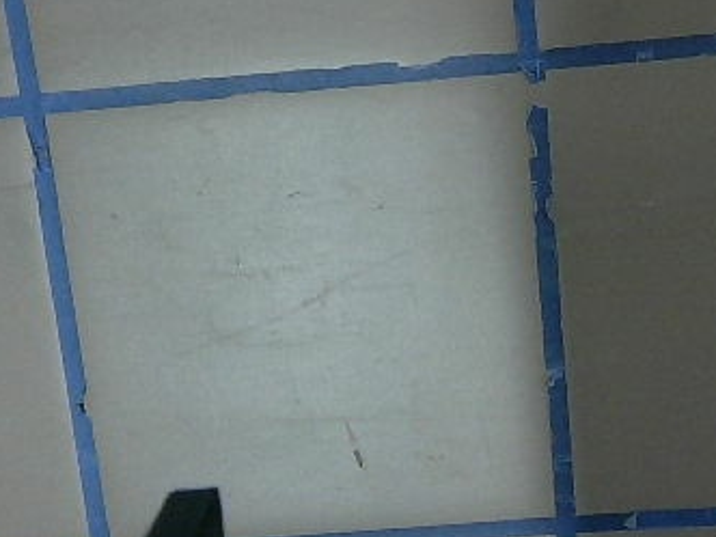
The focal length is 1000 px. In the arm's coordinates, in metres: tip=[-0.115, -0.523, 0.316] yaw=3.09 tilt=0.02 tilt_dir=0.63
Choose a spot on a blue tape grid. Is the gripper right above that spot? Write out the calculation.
Blue tape grid: pixel (22, 39)
Where the gripper would land: (486, 180)
Gap right in the picture ≈ -0.217 m
Gap up in the picture ≈ 0.073 m
Picture right, in the arm's axes = (cos(yaw), sin(yaw)) = (cos(3.09), sin(3.09)) = (-0.999, 0.052)
Picture up, in the arm's axes = (-sin(yaw), cos(yaw)) = (-0.052, -0.999)
Move = gap right · picture right + gap up · picture up = -0.217 · (-0.999, 0.052) + 0.073 · (-0.052, -0.999) = (0.213, -0.084) m
Target = tip + move = (-0.115, -0.523) + (0.213, -0.084) = (0.098, -0.607) m
Length of the move = √(0.213² + (-0.084)²) = 0.229 m
Lined up (within 0.02 m)? 0.229 ≥ 0.02, so no
